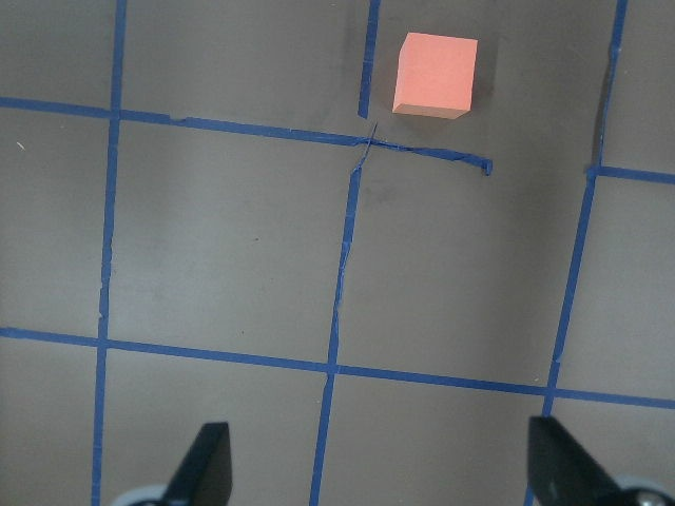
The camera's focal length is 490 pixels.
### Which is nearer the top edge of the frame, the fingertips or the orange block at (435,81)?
The orange block at (435,81).

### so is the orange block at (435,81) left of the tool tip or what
No.

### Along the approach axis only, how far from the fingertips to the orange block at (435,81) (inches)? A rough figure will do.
11in.

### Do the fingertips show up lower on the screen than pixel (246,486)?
No.

